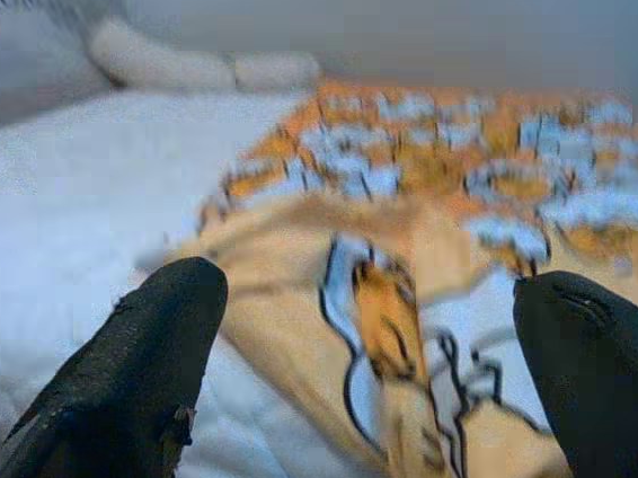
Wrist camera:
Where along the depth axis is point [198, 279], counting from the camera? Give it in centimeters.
9.1
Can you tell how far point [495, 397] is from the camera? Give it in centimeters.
33.1
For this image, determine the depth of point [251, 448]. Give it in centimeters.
42.3
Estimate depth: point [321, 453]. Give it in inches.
15.7
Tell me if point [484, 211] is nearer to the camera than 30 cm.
no
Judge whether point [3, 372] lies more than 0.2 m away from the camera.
yes
